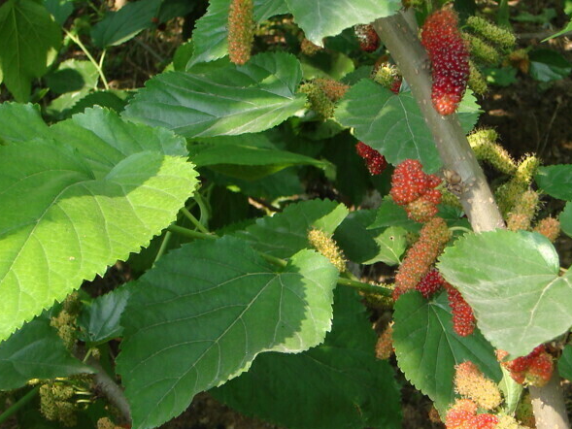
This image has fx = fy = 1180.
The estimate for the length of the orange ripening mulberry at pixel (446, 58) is 0.031 m.
